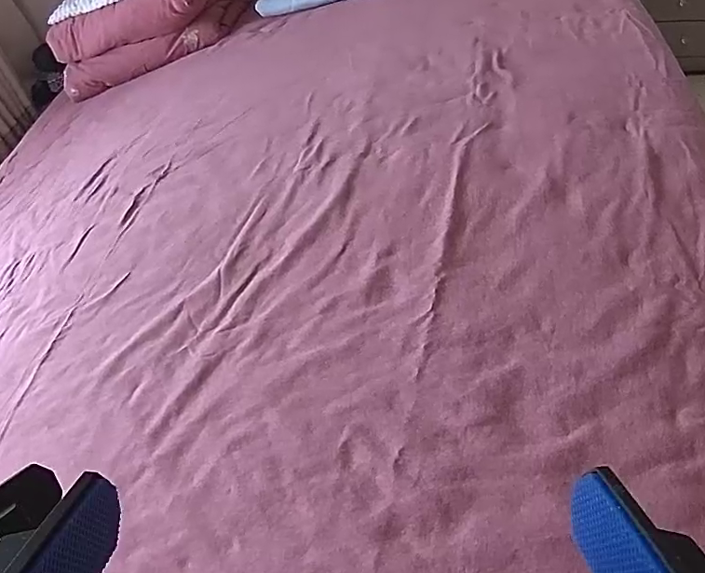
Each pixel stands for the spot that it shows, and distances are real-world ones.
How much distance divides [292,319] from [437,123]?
39.2 centimetres

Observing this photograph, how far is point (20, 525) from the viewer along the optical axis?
0.428ft

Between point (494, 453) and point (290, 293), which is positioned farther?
point (290, 293)

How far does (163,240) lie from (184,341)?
0.253 m

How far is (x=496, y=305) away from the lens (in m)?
0.584

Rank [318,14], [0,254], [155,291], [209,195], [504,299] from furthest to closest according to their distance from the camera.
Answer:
[318,14]
[0,254]
[209,195]
[155,291]
[504,299]

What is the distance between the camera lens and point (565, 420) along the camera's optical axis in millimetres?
472

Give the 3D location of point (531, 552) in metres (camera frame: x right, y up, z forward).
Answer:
(0.143, -0.209, 0.403)

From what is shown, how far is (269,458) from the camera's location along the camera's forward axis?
21.71 inches

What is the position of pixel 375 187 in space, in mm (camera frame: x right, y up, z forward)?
(33, 138, 790)

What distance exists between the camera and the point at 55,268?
98.9 cm

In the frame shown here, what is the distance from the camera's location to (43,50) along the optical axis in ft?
7.090

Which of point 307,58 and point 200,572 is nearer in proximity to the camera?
point 200,572

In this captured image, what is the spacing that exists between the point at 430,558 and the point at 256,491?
190mm

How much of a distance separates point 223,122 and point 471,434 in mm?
876

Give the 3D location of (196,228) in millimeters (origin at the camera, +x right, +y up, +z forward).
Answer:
(-248, 93, 887)

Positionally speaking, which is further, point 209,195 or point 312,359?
point 209,195

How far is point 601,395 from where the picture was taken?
18.75 inches

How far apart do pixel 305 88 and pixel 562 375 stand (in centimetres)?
82.4

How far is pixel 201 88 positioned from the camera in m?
1.335

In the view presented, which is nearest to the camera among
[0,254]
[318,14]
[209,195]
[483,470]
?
[483,470]

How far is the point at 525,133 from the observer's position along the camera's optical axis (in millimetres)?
762

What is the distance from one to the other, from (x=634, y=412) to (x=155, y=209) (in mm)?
838
